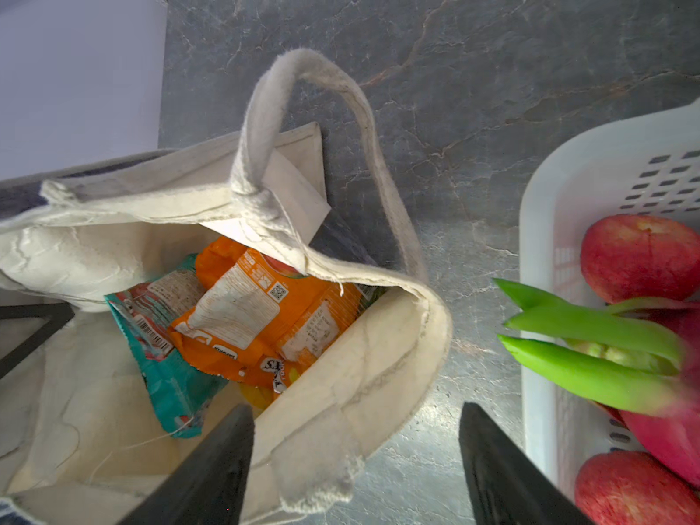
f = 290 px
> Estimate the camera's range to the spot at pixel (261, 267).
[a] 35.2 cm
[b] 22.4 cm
[b]
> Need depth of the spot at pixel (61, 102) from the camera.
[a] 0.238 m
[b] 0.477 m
[b]
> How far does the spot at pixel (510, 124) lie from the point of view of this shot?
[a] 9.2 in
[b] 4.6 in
[a]
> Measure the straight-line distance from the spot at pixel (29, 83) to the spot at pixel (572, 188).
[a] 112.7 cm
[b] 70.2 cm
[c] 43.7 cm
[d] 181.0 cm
[b]
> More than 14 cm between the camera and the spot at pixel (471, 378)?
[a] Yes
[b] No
[a]
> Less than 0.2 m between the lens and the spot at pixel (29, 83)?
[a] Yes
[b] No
[b]
